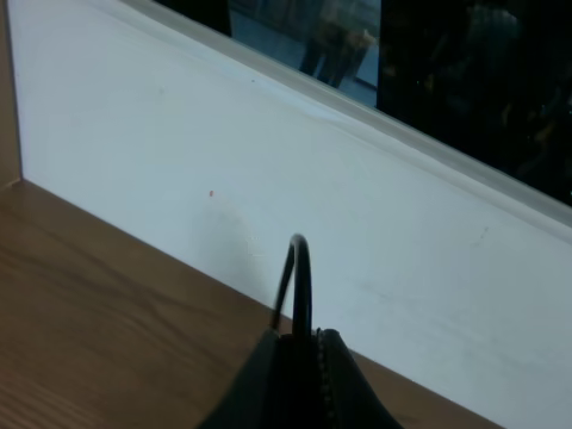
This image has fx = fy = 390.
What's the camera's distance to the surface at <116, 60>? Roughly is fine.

about 53 centimeters

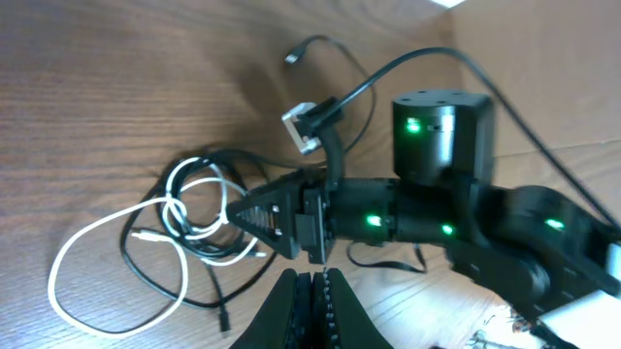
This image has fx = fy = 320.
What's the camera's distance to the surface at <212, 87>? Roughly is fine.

about 36 centimeters

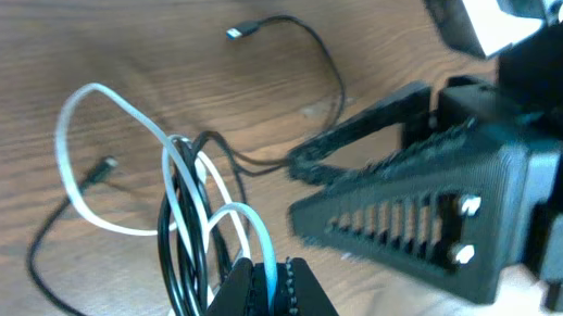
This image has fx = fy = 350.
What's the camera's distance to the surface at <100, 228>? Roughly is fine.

about 29 centimeters

